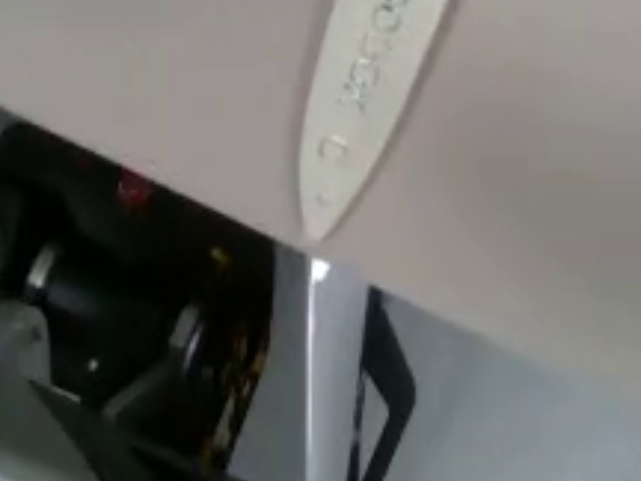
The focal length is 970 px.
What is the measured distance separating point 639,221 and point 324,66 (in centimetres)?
8.1

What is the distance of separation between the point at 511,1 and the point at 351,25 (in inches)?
1.41

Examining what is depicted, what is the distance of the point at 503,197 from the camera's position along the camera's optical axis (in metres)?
0.231

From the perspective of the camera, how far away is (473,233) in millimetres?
234

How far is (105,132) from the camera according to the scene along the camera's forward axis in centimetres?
24.1

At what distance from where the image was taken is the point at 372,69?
22.1 centimetres

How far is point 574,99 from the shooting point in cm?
22.2

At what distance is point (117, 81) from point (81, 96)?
10 mm

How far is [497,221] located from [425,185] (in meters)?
0.019

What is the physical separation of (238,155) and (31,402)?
5.50 inches

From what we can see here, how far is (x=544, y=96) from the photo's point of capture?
22.2 cm

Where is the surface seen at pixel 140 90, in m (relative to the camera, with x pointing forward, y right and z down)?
(0.236, -0.045, -0.037)

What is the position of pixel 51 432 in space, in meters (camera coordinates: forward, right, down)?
(0.314, -0.088, 0.062)

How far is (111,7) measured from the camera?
0.230m

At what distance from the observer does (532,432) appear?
104.1 centimetres

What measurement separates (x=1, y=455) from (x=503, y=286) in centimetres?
16.0

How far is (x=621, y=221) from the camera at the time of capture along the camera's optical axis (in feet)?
0.750

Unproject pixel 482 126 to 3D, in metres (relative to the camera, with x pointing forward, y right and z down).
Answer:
(0.227, 0.037, -0.027)
